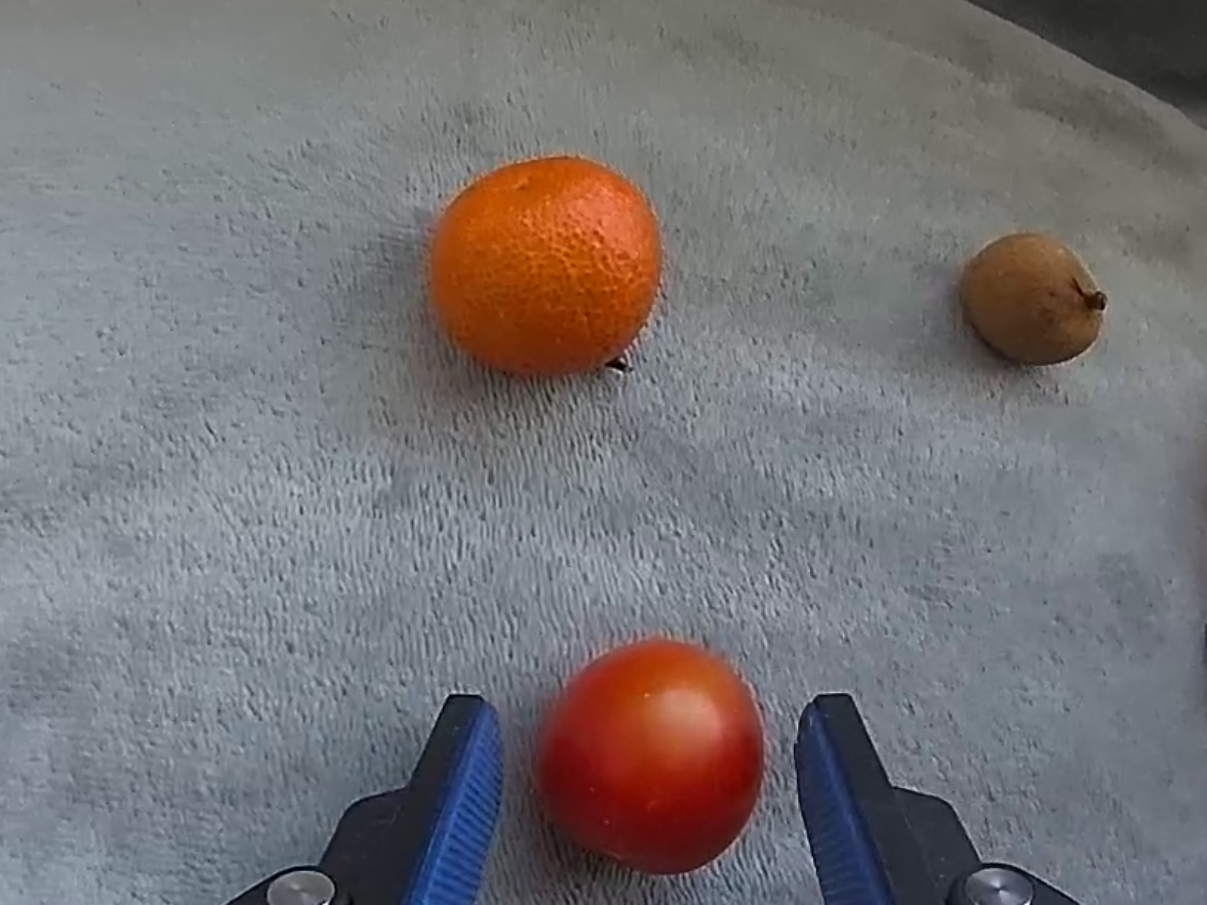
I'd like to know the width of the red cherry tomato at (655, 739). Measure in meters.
About 0.030 m
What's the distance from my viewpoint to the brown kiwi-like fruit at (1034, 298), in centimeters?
About 16.8 cm
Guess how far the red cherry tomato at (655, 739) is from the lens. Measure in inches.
About 4.4 in
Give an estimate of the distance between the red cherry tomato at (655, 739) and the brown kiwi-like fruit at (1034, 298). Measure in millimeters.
About 117 mm
